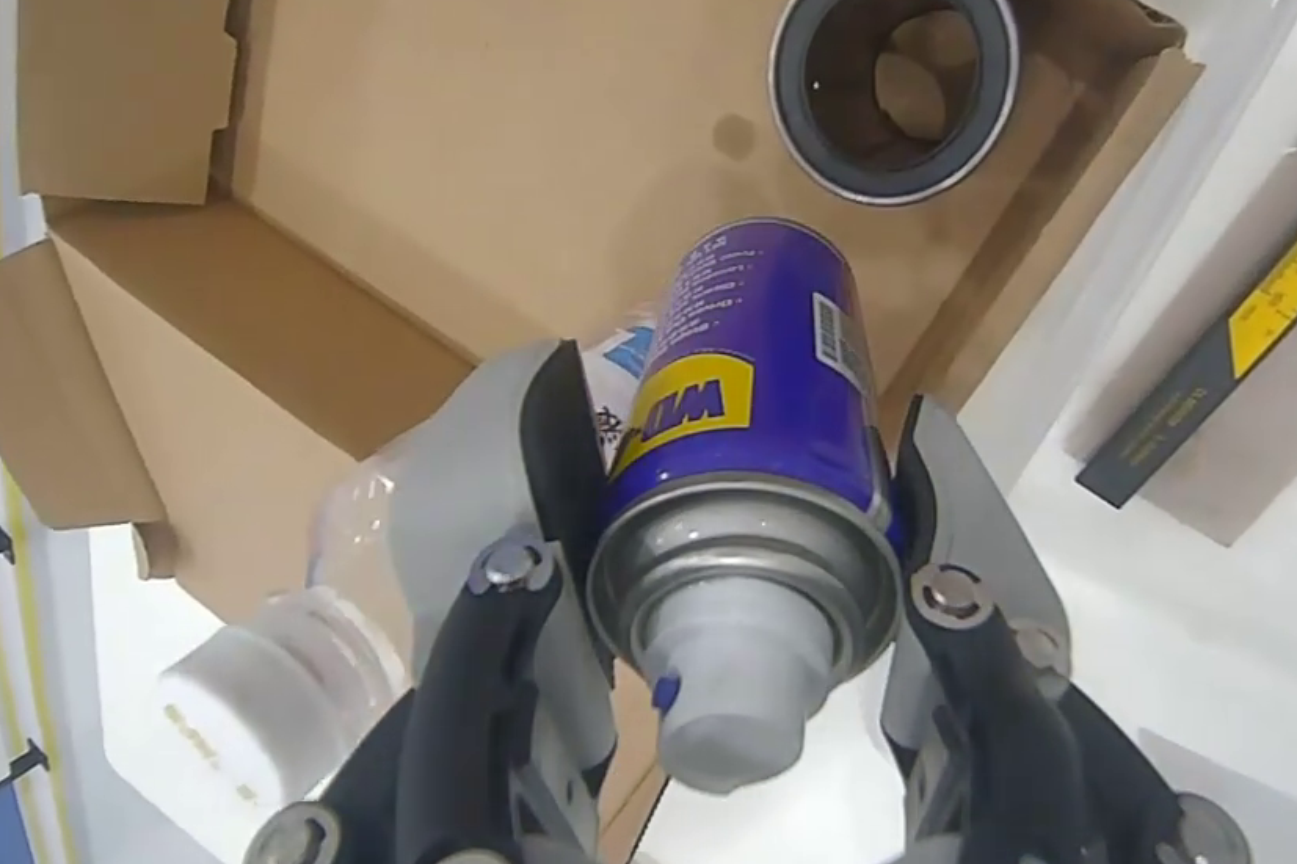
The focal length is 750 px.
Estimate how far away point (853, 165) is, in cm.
15.8
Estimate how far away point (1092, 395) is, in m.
0.225
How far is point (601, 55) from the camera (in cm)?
23.9
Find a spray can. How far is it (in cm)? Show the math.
Location: (745, 579)
Endpoints: (607, 520), (886, 488)
Size in the image = √((886 − 607)² + (520 − 488)²) = 281 px
Real size ≈ 3.9 cm
Distance = focal length × real size ÷ size in the image = 750 × 3.9 ÷ 281 = 10.4 cm
